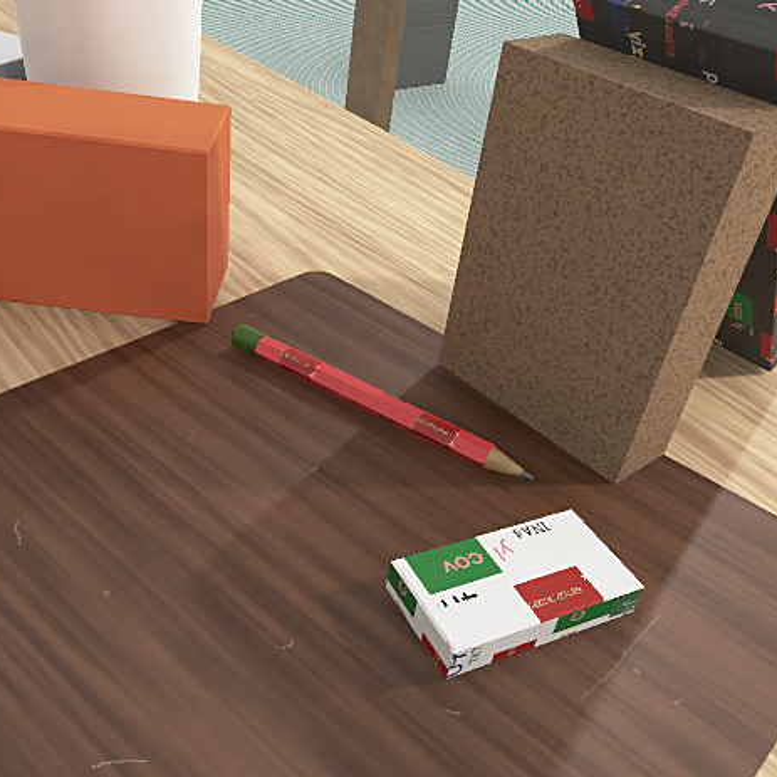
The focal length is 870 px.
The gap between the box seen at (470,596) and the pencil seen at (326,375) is 0.022 meters.
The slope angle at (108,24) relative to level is 88 deg.
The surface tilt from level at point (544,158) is 90 deg.
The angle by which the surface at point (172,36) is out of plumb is 2 deg.
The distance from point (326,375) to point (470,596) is 0.114 meters.
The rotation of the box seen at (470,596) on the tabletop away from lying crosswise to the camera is 28 deg.
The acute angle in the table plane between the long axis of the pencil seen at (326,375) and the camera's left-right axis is 33 deg.
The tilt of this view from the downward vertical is 56 deg.
